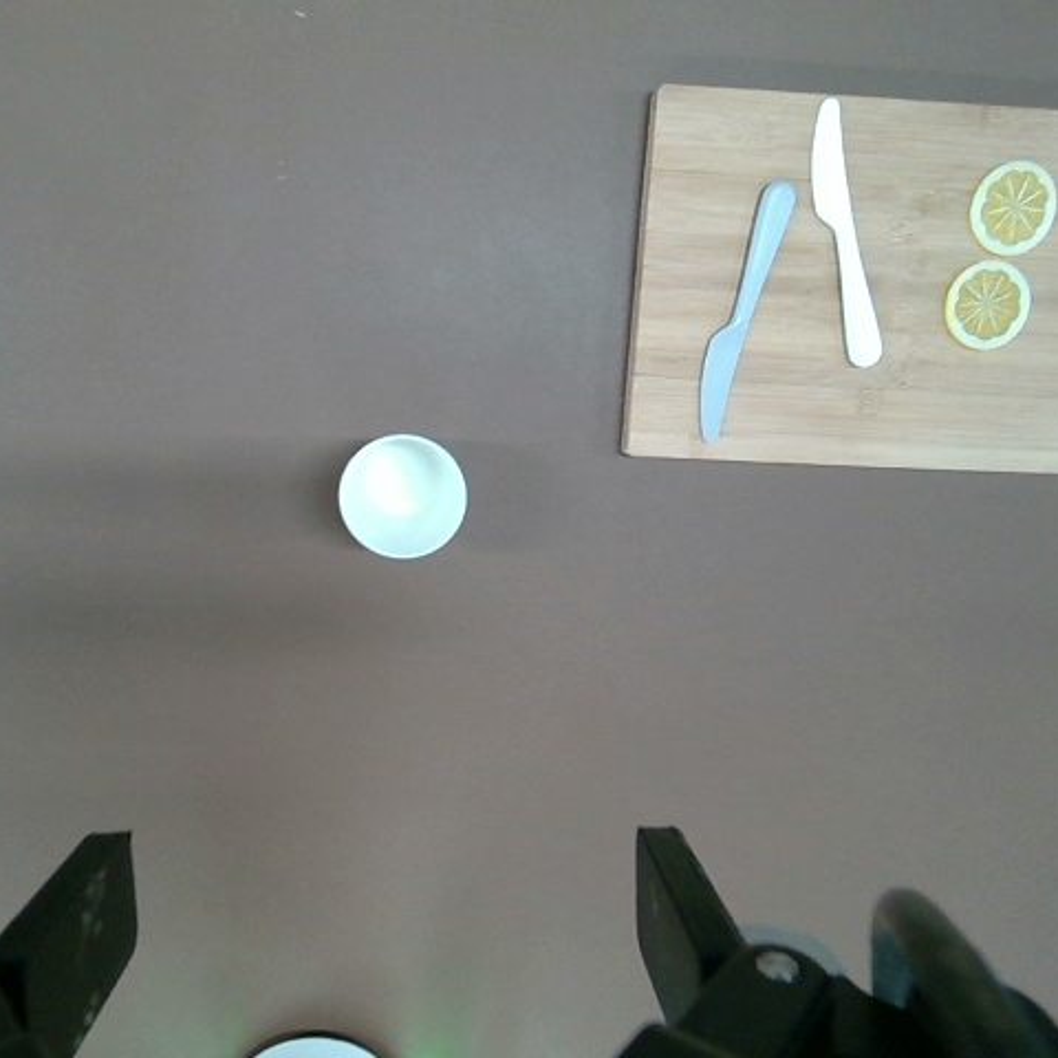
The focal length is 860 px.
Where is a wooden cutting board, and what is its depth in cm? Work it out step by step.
Pixel: (944, 406)
Edge pixels: (871, 463), (894, 100)
Size in pixels = √((894 − 871)² + (463 − 100)²) = 364 px
Physical size ≈ 23.9 cm
Distance = focal length × physical size ÷ size in pixels = 860 × 23.9 ÷ 364 = 56.5 cm
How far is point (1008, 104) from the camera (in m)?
0.563
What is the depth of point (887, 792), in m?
0.662
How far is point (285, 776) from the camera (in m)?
0.635
